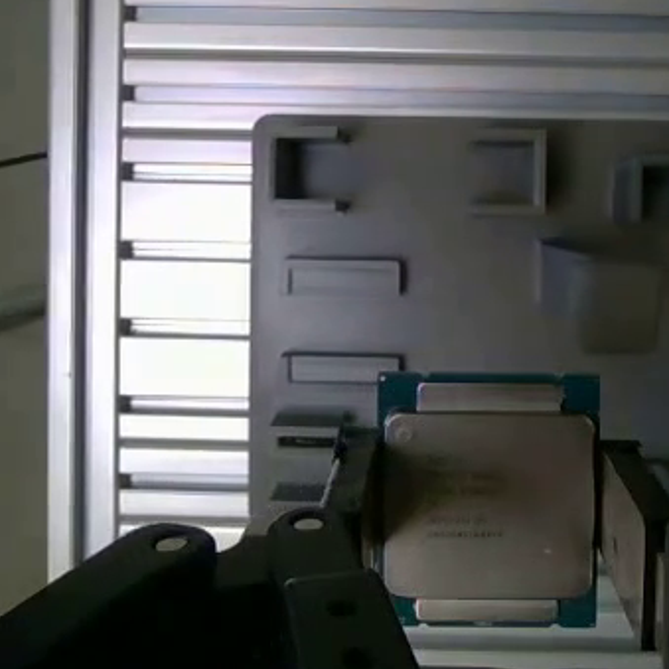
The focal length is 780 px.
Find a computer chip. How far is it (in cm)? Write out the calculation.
Position in the image: (484, 486)
Opposite edges: (486, 413), (486, 598)
Size in pixels = 598 − 413 = 185 px
True size ≈ 3.8 cm
Depth = focal length × true size / size in pixels = 780 × 3.8 / 185 = 16.0 cm
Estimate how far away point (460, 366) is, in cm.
38.5
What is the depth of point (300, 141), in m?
0.371
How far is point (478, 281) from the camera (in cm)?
38.7
